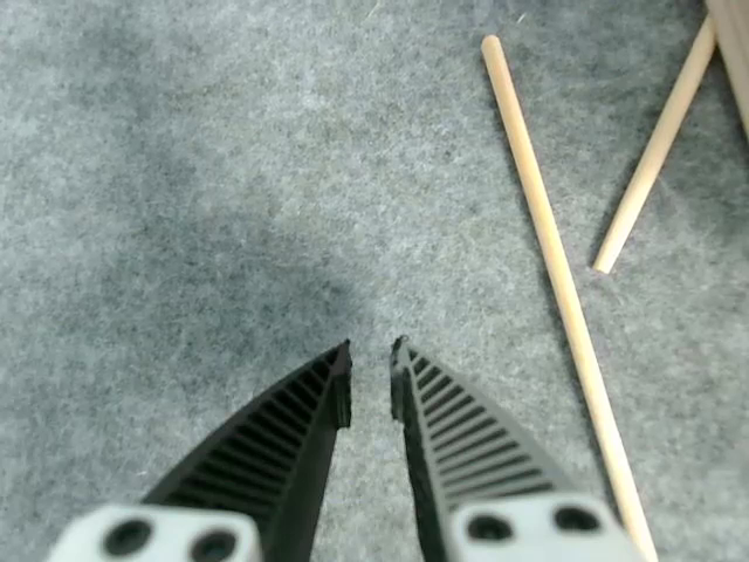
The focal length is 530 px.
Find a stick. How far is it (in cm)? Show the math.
Position in the image: (691, 76)
Endpoints: (601, 270), (713, 27)
Size in the image = √((713 − 601)² + (270 − 27)²) = 268 px
Real size ≈ 7.2 cm
Depth = focal length × real size / size in the image = 530 × 7.2 / 268 = 14.2 cm
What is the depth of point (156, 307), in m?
0.17
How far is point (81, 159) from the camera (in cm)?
17.3
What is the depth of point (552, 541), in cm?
7.1
